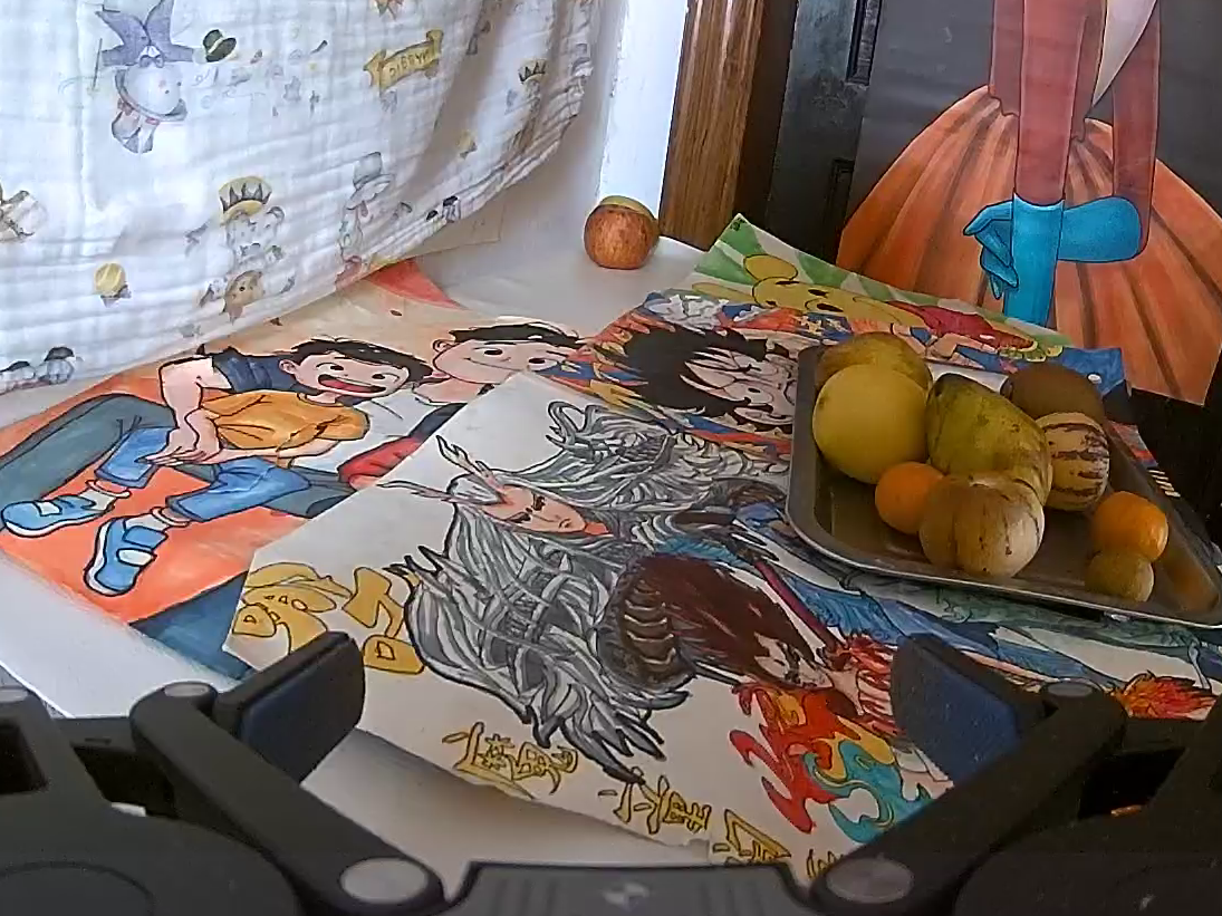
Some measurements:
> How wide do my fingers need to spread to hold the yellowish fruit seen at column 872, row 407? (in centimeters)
5.0 centimeters
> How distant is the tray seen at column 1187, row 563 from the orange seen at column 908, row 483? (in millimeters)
144 millimeters
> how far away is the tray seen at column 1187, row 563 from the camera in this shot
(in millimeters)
310 millimeters
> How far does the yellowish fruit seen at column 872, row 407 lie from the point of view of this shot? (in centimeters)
35.6 centimeters
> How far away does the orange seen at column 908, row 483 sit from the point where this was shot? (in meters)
0.330 meters
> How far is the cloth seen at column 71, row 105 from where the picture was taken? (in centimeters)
23.9 centimeters
